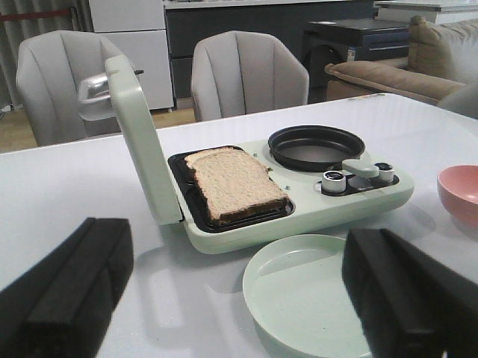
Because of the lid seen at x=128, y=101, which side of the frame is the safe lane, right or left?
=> right
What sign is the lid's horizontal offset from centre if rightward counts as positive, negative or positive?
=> negative
